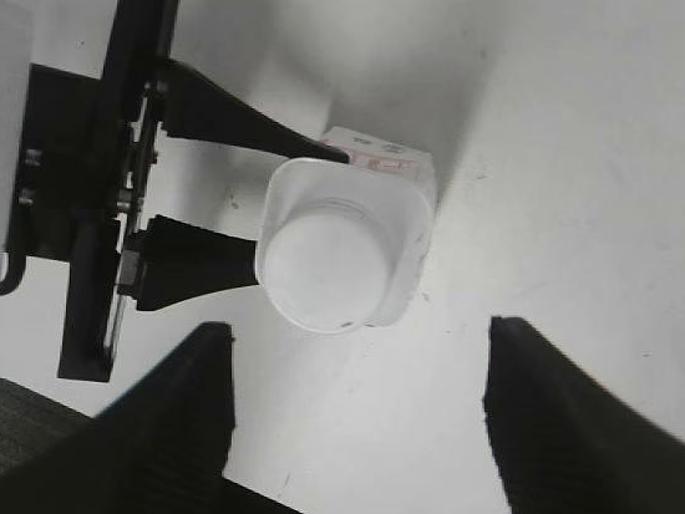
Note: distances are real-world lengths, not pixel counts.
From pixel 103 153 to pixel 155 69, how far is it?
3.6 cm

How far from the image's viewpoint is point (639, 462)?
7.2 cm

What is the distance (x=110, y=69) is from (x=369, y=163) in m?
0.104

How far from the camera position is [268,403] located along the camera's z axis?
13.40 inches

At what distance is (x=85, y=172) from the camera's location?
0.190 meters

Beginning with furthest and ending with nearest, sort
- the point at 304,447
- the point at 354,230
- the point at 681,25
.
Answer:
the point at 304,447 > the point at 681,25 > the point at 354,230

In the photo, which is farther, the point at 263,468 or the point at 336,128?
the point at 263,468

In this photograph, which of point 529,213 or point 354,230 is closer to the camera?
point 354,230

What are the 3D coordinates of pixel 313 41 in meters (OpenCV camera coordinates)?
(-0.014, -0.103, 0.289)

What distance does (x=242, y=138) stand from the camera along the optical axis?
0.215 m

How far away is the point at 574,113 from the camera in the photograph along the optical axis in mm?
272

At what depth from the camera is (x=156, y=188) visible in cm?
32.4

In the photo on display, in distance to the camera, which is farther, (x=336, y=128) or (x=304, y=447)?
(x=304, y=447)

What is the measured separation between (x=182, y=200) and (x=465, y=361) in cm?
16.8

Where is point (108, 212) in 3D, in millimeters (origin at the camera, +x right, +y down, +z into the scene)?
(-76, -15, 203)

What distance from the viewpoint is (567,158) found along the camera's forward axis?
277 mm

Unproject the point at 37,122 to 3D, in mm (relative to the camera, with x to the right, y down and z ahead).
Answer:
(-93, -41, 191)

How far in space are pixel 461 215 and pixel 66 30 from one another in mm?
220

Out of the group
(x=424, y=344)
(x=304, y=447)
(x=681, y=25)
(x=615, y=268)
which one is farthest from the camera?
(x=304, y=447)

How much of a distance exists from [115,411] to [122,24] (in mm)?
157

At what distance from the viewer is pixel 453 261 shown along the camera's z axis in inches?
11.80

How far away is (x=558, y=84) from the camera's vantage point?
0.270 metres

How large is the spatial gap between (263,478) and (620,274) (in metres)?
0.220
